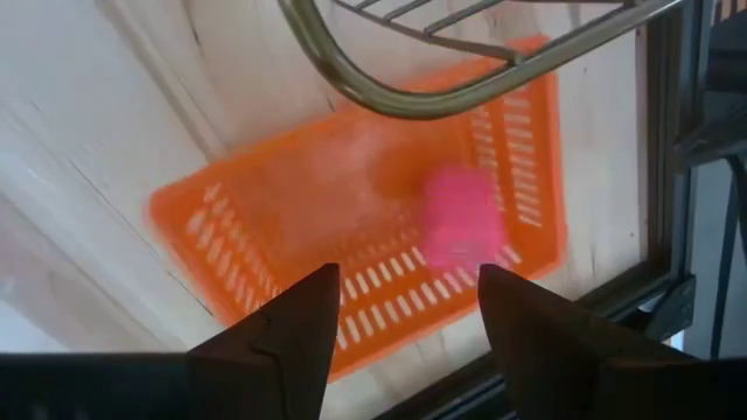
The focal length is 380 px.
Input: I want to know how far the small pink-red block is from the camera.
Output: The z-distance from the camera to the small pink-red block is 19 cm.
Input: Planning a pinch grasp on the small pink-red block: how wide is it?
Output: Edge to edge, the small pink-red block spans 4 cm.
